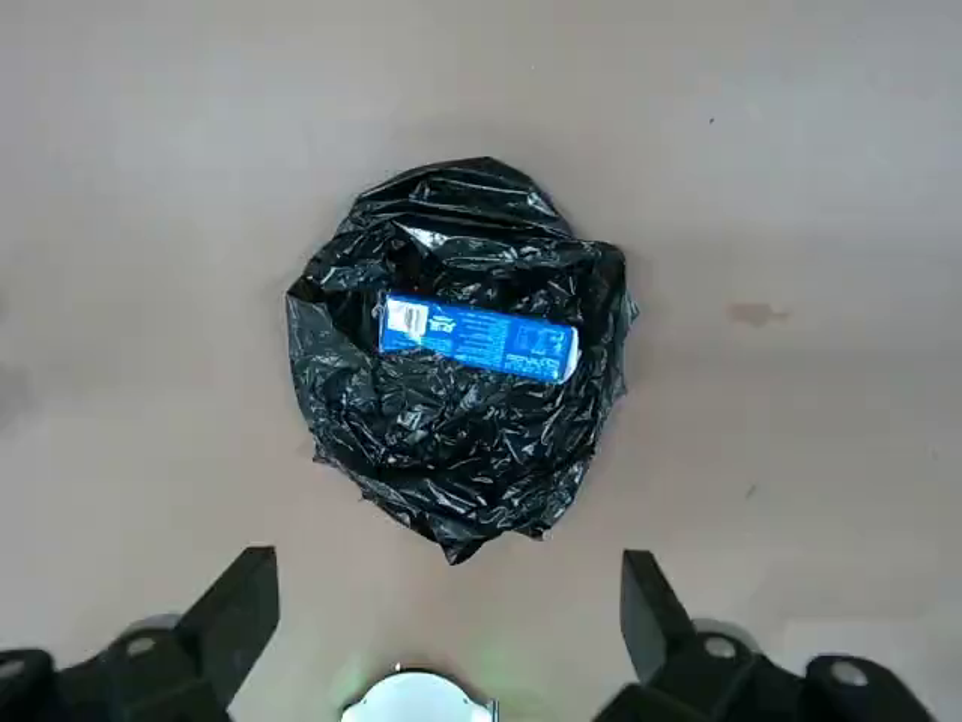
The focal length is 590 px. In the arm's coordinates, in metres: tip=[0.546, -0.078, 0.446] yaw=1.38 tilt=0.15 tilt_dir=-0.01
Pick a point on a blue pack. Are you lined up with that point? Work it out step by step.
Blue pack: at (477, 336)
Going straight down, the gripper lands at: (469, 311)
Offset right in the picture ≈ 0.007 m
Offset up in the picture ≈ -0.023 m
Picture right, in the arm's axes = (cos(yaw), sin(yaw)) = (cos(1.38), sin(1.38)) = (0.190, 0.982)
Picture up, in the arm's axes = (-sin(yaw), cos(yaw)) = (-0.982, 0.190)
Move = offset right × picture right + offset up × picture up = 0.007 × (0.190, 0.982) + (-0.023) × (-0.982, 0.190) = (0.024, 0.003) m
New position = tip + move = (0.546, -0.078) + (0.024, 0.003) = (0.570, -0.075) m
Length of the move = √(0.024² + 0.003²) = 0.024 m
Lined up (within 0.02 m)? 0.024 ≥ 0.02, so no
